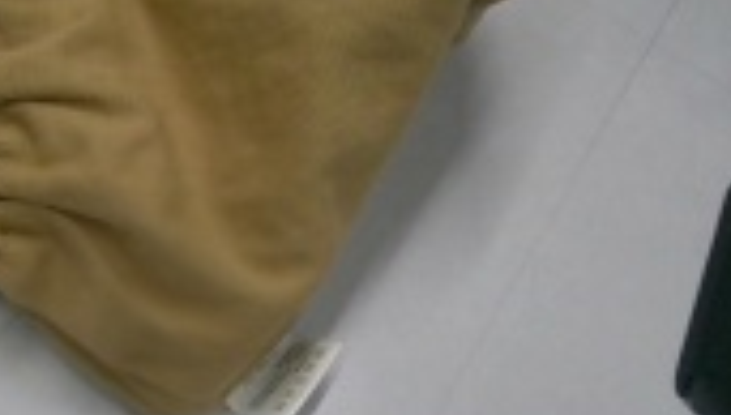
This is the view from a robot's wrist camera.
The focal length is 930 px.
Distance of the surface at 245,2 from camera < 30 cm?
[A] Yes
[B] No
[A]
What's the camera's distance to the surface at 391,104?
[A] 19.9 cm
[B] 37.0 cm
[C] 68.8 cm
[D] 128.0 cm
[A]
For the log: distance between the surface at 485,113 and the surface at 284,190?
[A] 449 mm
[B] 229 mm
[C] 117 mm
[C]
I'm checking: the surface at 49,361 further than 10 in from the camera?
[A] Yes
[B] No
[B]
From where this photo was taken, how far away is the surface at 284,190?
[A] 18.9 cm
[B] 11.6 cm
[A]
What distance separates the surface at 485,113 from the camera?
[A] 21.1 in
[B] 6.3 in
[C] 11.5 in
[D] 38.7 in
[C]
